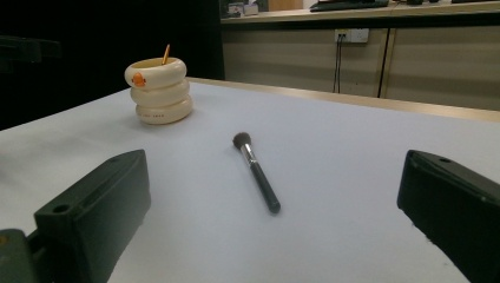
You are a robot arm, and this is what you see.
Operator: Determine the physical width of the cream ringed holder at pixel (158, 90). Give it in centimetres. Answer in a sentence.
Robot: The cream ringed holder at pixel (158, 90) measures 9.6 centimetres across.
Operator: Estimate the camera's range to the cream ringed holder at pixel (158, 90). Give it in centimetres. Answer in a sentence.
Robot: Measured from the camera, the cream ringed holder at pixel (158, 90) is 41.6 centimetres away.
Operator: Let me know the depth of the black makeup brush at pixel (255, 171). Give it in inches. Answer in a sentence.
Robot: The distance from the camera to the black makeup brush at pixel (255, 171) is 11.4 inches.
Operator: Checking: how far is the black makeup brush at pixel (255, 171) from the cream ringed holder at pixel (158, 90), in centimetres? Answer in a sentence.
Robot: The cream ringed holder at pixel (158, 90) lies at a distance from the black makeup brush at pixel (255, 171) of about 23.2 centimetres.
